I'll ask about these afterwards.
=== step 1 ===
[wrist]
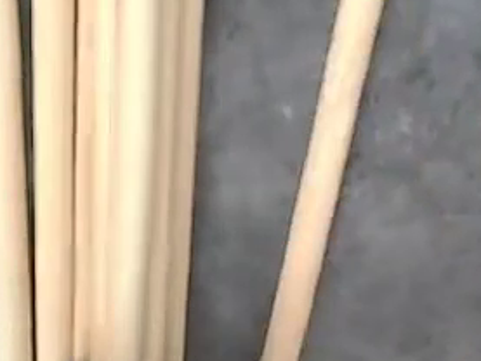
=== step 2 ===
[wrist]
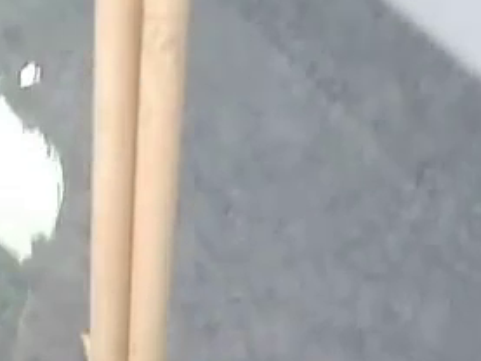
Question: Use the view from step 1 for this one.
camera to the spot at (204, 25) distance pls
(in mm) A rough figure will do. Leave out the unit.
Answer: 113

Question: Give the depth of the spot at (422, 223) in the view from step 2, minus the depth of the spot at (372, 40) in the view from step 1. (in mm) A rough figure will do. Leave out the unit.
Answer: 293

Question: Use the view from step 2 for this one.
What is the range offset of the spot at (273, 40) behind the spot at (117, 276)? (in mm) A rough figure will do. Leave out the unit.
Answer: 339

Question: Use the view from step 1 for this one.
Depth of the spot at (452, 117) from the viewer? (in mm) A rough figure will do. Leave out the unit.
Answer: 118

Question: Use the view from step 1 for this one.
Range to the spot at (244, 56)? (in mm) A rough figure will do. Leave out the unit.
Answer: 114

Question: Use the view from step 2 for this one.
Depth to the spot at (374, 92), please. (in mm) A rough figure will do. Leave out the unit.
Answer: 453

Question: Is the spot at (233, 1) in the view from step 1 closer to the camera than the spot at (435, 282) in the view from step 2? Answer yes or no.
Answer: yes

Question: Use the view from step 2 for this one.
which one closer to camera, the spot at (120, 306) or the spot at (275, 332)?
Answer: spot at (120, 306)

